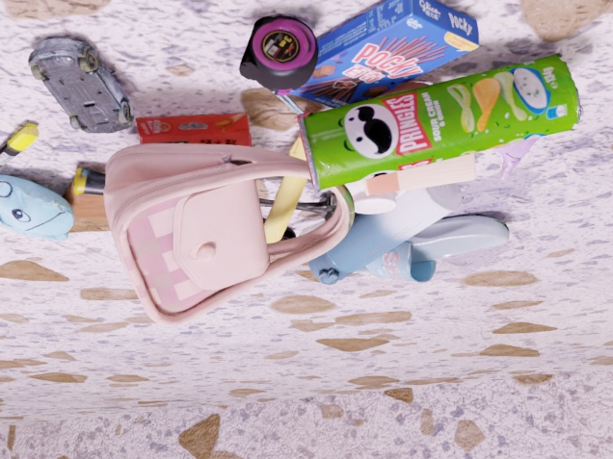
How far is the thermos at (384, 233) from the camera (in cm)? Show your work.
Edge pixels: (313, 274), (454, 184)
Real size parallel to the image plane ≈ 20.0 cm
Apparent size = √((454 − 313)² + (274 − 184)²) = 167 px
Focal length ≈ 880 px
Distance = focal length × real size ÷ apparent size = 880 × 20.0 ÷ 167 = 105.4 cm
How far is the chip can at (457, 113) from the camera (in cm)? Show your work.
Edge pixels: (306, 153), (577, 88)
Real size parallel to the image plane ≈ 24.2 cm
Apparent size = √((577 − 306)² + (153 − 88)²) = 279 px
Distance = focal length × real size ÷ apparent size = 880 × 24.2 ÷ 279 = 76.3 cm
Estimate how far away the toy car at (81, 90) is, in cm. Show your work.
Edge pixels: (46, 38), (117, 131)
Real size parallel to the image plane ≈ 10.1 cm
Apparent size = √((117 − 46)² + (131 − 38)²) = 117 px
Distance = focal length × real size ÷ apparent size = 880 × 10.1 ÷ 117 = 76.0 cm
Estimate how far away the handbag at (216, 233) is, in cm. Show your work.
Edge pixels: (107, 222), (352, 222)
Real size parallel to the image plane ≈ 24.1 cm
Apparent size = 352 − 107 = 245 px
Distance = focal length × real size ÷ apparent size = 880 × 24.1 ÷ 245 = 86.6 cm
